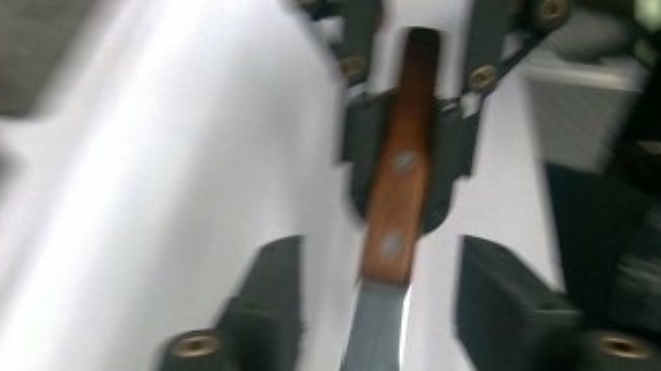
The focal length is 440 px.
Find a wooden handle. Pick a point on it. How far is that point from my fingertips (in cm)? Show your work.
Where the fingertips would meet: pixel (378, 272), depth ≈ 11.4 cm
Wooden handle: pixel (402, 179), depth ≈ 12.6 cm
Forward = object depth - fingertip depth = 12.6 - 11.4 = 1.2 cm
Right of the fingertips ≈ 0.8 cm
Down from the fingertips ≈ -2.6 cm
Total distance = √(forward² + right² + down²) = √(1.2² + 0.8² + (-2.6)²) = 3.0 cm
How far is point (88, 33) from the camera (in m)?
0.255
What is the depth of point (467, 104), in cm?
12.4
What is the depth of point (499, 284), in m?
0.081
